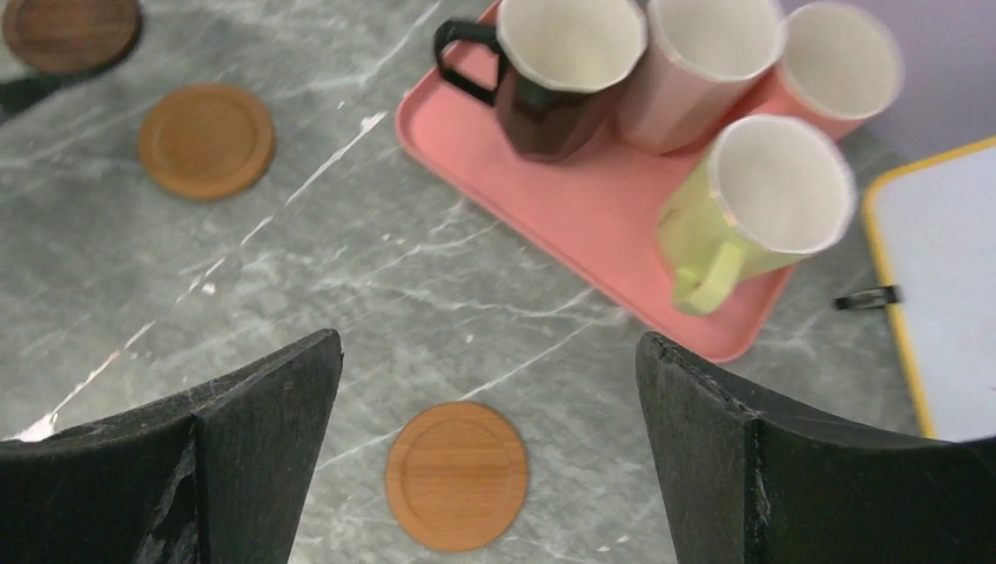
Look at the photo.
### Give the lateral move that would center the gripper on the pink tray seen at (611,223). Answer in metres. Return JSON. Positive means right.
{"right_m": 0.082}

### Camera-to-pink tray seen at (611,223) range? Answer in metres. Return JSON.
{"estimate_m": 0.380}

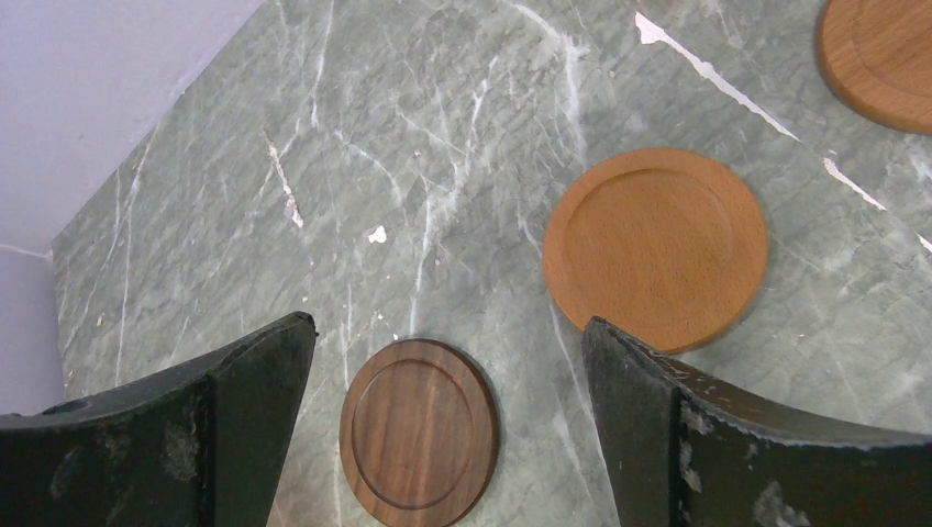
### Give the lateral move that would center the gripper on the orange coaster seen at (655,247). Answer in metres. Return JSON. Use signs: + is right.
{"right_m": 0.086}

### Camera-to-orange coaster seen at (655,247) range? Answer in metres. Return JSON.
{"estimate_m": 0.199}

